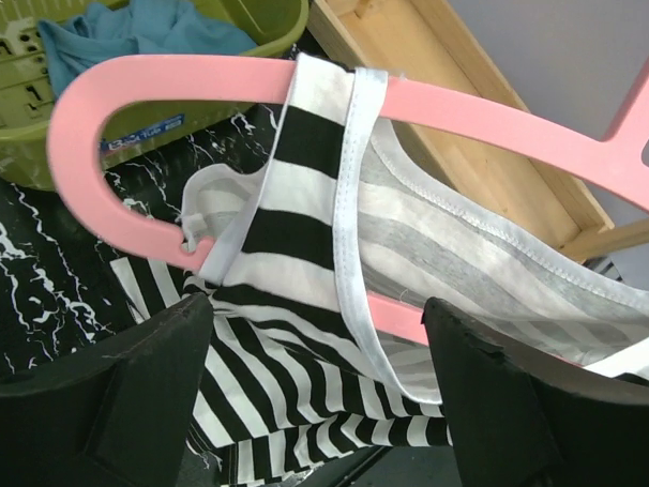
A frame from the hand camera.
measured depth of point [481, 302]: 241 millimetres
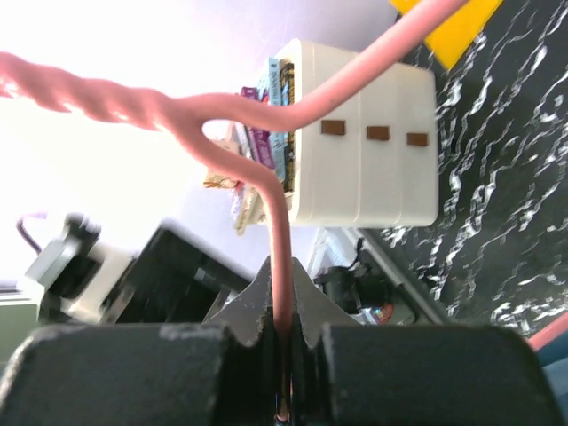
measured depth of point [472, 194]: 510 millimetres
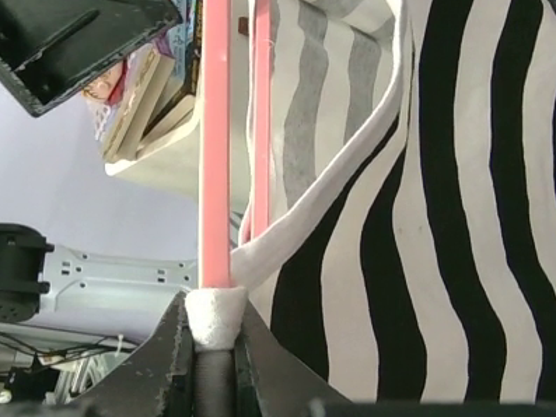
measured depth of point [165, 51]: 555 millimetres
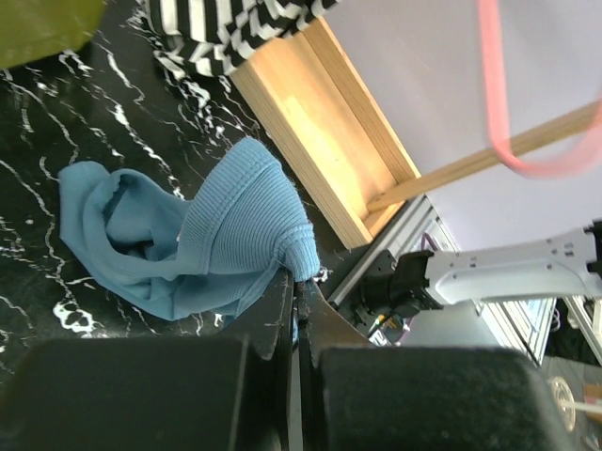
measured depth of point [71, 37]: 407 millimetres
